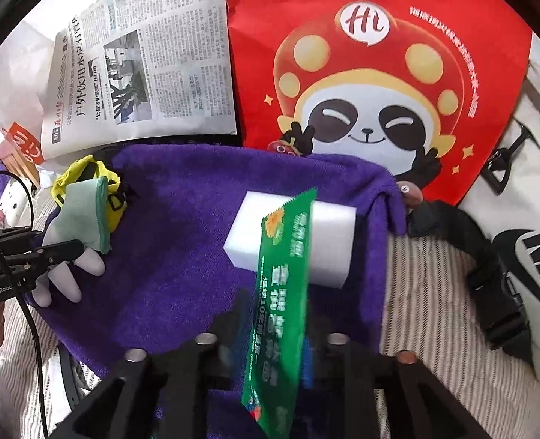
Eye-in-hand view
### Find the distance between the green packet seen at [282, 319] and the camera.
About 3.6 inches

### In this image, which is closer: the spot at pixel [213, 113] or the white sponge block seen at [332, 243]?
The white sponge block seen at [332, 243]

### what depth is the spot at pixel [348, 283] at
About 5.6 inches

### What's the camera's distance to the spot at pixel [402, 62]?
About 4.3 inches

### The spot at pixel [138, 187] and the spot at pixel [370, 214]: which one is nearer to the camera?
The spot at pixel [370, 214]

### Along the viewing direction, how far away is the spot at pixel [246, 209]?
About 6.2 inches

